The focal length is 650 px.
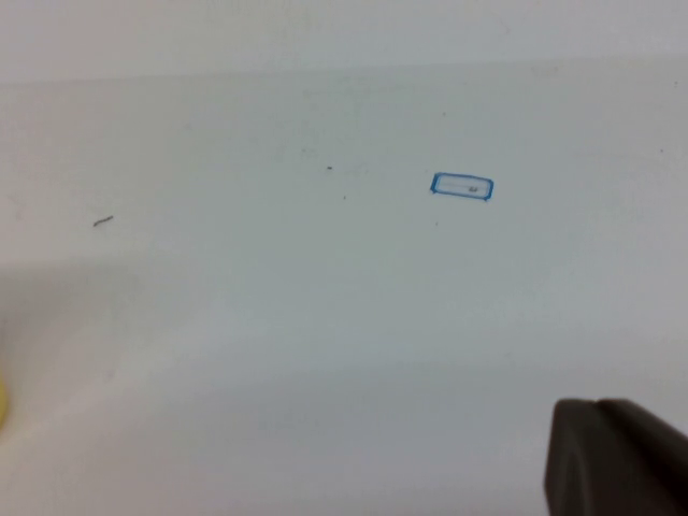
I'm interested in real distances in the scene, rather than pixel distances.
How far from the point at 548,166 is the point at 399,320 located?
0.18m

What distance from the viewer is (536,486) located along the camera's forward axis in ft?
0.91

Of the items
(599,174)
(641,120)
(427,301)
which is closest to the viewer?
(427,301)

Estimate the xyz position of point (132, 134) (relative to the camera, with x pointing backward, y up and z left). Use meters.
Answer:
(-0.470, 0.094, 0.146)

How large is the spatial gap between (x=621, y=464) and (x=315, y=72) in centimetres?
49.5

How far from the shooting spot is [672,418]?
30.2 cm

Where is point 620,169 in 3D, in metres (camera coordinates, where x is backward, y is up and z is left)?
(-0.447, 0.066, -0.195)

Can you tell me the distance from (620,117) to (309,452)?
1.202 feet

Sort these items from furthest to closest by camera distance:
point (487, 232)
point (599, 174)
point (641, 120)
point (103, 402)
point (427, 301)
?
point (641, 120) → point (599, 174) → point (487, 232) → point (427, 301) → point (103, 402)

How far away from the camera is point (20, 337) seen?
12.96 inches

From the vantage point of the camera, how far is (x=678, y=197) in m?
0.42

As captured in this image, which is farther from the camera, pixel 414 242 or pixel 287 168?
pixel 287 168

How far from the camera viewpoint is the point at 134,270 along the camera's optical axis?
1.204ft

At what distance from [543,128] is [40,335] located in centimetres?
36.7

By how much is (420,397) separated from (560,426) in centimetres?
20.2

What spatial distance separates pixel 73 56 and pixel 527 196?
0.37 meters

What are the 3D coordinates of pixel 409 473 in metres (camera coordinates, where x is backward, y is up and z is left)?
(-0.279, -0.089, -0.032)

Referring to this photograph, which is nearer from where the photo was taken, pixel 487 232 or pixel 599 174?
pixel 487 232

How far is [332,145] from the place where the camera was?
46.4 cm

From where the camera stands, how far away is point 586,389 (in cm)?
31.3

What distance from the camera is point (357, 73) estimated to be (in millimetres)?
543

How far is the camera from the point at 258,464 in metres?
0.28

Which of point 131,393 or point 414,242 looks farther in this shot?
point 414,242
